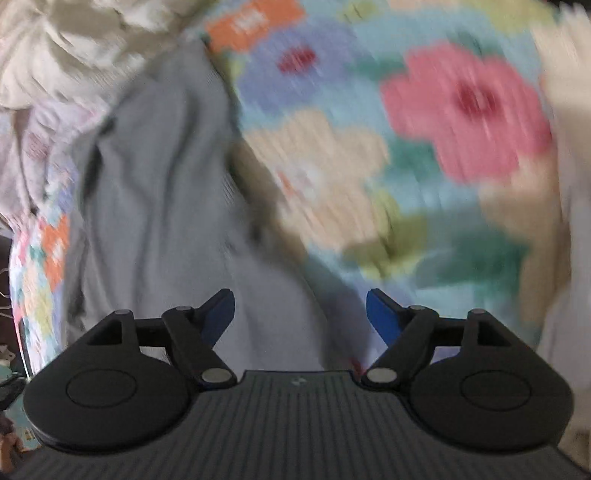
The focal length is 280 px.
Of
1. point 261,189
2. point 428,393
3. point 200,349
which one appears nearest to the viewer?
point 428,393

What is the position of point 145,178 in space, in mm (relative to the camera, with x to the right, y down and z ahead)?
(-187, -77, 309)

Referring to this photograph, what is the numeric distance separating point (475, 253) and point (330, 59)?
239 mm

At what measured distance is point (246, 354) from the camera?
8.36 inches

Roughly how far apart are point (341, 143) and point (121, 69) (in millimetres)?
404

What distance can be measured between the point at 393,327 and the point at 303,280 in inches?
4.71

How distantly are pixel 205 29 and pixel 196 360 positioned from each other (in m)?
0.513

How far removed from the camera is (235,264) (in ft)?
0.754

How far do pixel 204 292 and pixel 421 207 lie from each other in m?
0.196

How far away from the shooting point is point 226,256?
23.9 centimetres

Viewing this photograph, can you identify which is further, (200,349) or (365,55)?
(365,55)

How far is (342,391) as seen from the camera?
5.4 centimetres

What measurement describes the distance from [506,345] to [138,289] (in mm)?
322

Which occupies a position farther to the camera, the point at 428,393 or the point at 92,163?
the point at 92,163

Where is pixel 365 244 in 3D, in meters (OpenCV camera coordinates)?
(0.052, 0.003, 0.206)

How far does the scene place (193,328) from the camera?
81mm

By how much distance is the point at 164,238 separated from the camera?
0.275 metres

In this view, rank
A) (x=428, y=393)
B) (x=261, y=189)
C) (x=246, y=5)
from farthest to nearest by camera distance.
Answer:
(x=246, y=5) → (x=261, y=189) → (x=428, y=393)

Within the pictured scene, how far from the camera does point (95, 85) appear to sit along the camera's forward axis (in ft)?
1.078

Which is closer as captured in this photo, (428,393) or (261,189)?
(428,393)

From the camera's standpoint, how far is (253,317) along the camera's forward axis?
0.214 meters

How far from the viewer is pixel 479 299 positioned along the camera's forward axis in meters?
0.166

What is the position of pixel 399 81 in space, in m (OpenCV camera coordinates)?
(0.098, -0.149, 0.222)
